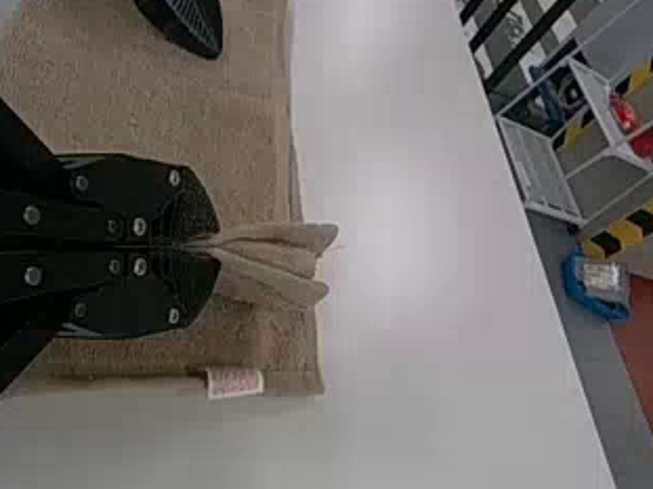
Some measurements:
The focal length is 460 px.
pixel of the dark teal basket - not visible
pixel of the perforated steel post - not in the image
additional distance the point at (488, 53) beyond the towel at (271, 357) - 2416mm
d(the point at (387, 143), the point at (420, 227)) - 90mm
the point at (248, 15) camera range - 382mm
